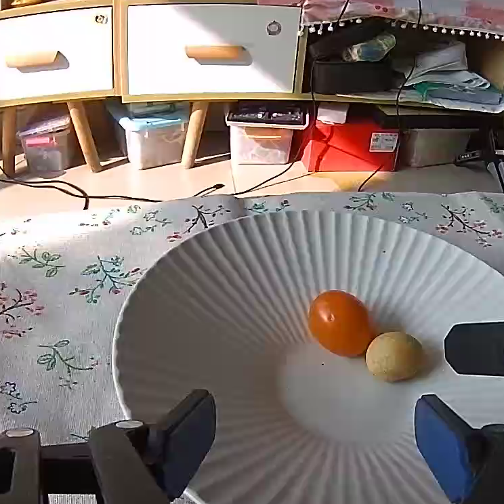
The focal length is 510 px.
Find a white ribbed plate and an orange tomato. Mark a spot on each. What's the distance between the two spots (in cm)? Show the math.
White ribbed plate: at (313, 454), depth ≈ 19.8 cm
Orange tomato: at (339, 323), depth ≈ 24.0 cm
Gap across the image ≈ 5.2 cm
Depth gap = 24.0 − 19.8 = 4.2 cm
Distance = √(gap across the image² + depth gap²) = √(5.2² + 4.2²) = 6.7 cm
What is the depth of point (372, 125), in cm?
111.8
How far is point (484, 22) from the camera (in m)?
1.011
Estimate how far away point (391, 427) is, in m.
0.221
